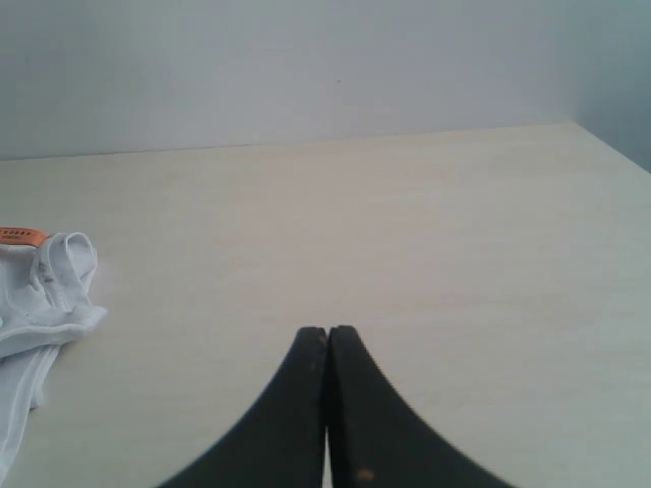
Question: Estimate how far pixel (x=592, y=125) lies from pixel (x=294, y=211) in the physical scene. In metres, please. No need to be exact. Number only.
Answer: 0.46

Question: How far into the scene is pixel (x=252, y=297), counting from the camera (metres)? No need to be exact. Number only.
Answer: 0.41

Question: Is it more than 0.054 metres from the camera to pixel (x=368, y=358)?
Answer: yes

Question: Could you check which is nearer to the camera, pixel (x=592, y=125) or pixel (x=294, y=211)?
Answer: pixel (x=294, y=211)

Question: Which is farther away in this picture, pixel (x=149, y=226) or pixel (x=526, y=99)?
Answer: pixel (x=526, y=99)

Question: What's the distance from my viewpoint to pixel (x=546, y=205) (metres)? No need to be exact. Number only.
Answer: 0.51

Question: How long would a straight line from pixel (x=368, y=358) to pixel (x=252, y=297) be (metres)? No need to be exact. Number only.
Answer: 0.32

